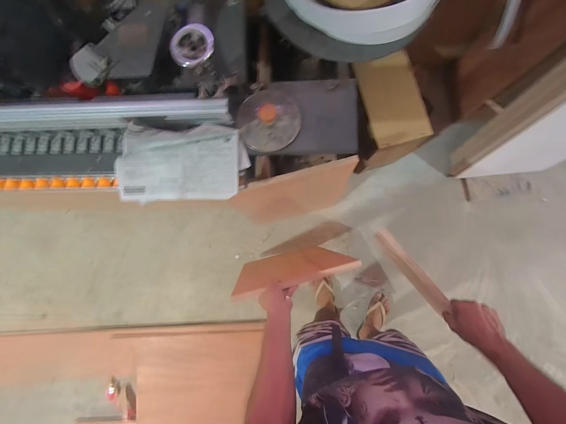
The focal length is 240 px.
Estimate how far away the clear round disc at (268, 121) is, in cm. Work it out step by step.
Edges: (235, 121), (301, 121)
True size ≈ 17.0 cm
Apparent size = 301 - 235 = 66 px
Distance from the camera = focal length · true size / apparent size = 240 · 17.0 / 66 = 61.8 cm
